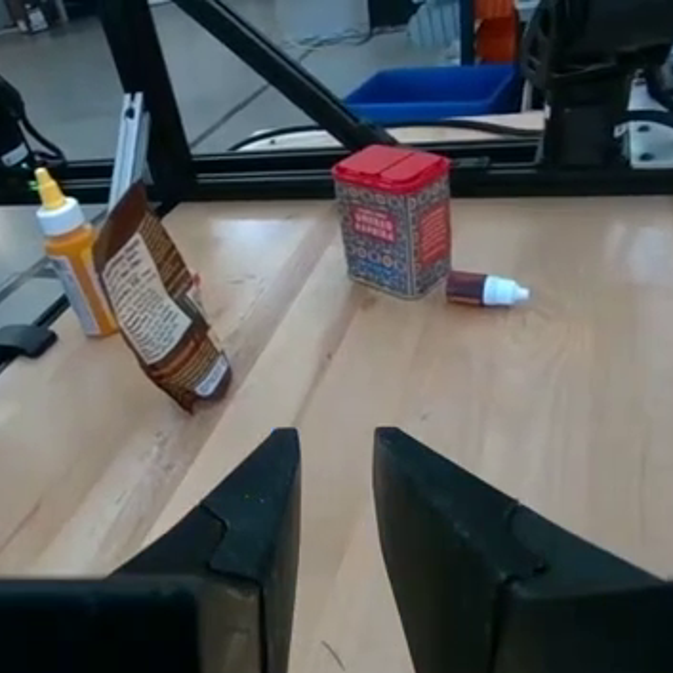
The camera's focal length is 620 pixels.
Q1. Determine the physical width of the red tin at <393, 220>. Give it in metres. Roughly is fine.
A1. 0.07 m or so.

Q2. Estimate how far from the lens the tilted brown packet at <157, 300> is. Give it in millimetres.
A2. Somewhere near 334 mm.

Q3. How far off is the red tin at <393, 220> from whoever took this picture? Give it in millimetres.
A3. That's 378 mm.

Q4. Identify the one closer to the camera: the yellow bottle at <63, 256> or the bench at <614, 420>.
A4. the bench

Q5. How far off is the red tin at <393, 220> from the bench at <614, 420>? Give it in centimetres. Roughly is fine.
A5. Approximately 17 cm.

